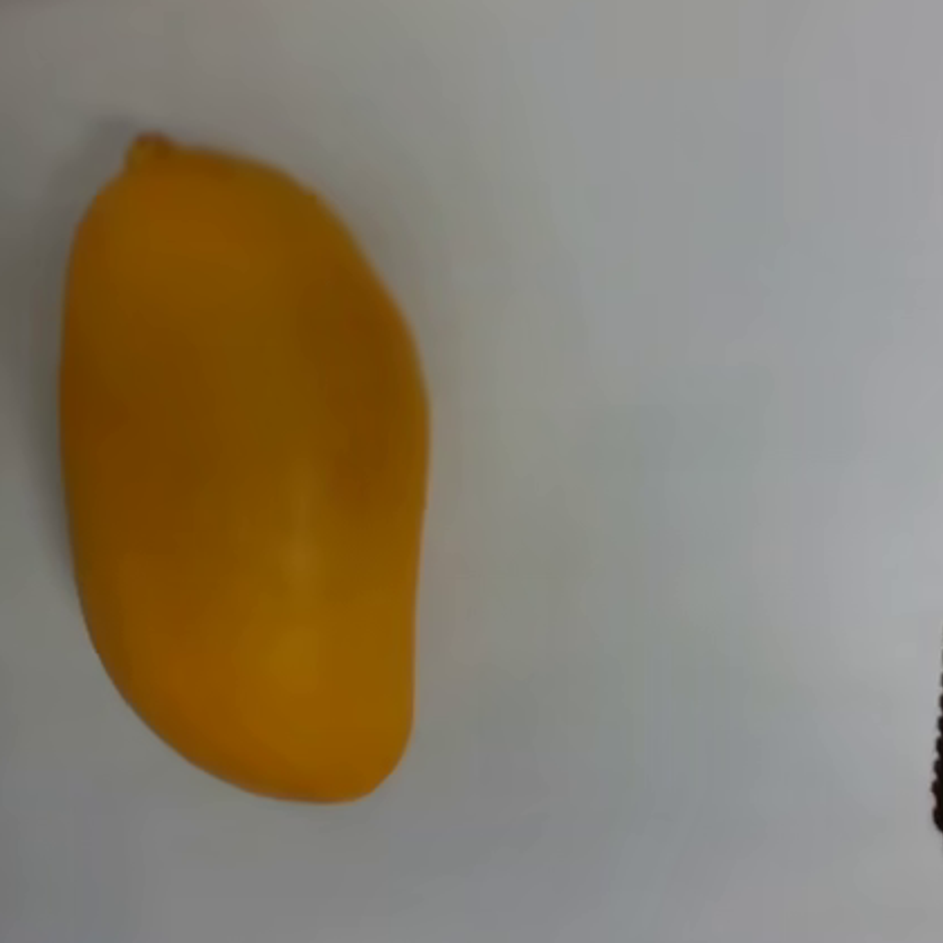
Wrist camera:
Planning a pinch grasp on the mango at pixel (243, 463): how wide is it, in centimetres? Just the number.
6.8

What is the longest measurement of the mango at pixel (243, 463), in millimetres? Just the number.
116

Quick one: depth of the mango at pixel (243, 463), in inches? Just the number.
9.5

